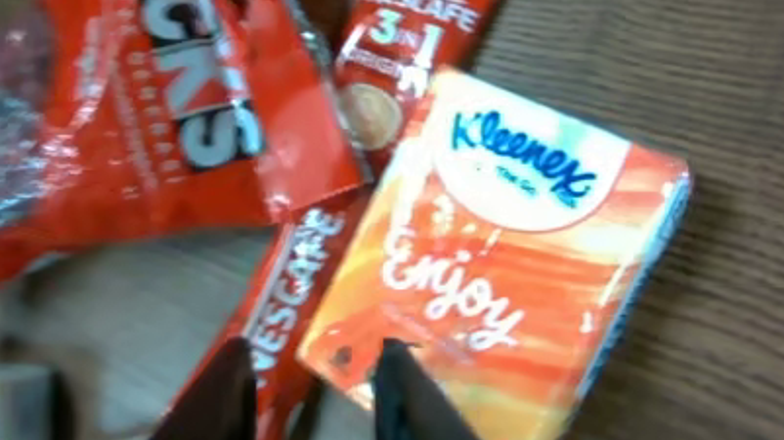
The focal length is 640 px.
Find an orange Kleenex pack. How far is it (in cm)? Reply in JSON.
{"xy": [517, 255], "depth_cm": 12.4}
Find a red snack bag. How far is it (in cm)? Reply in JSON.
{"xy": [88, 118], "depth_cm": 16.4}
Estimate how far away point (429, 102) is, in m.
0.138
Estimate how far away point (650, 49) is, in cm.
14.1
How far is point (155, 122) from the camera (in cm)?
16.2
